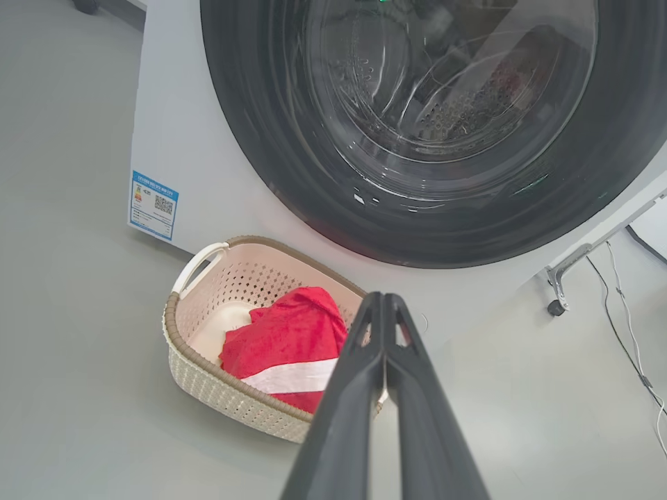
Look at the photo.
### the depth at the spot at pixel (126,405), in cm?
43

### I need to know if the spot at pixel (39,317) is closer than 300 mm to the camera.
nope

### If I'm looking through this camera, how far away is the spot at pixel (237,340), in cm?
43

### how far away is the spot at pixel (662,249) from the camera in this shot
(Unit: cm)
270

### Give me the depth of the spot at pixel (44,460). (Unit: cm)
37

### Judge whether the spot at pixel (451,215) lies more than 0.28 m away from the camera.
yep

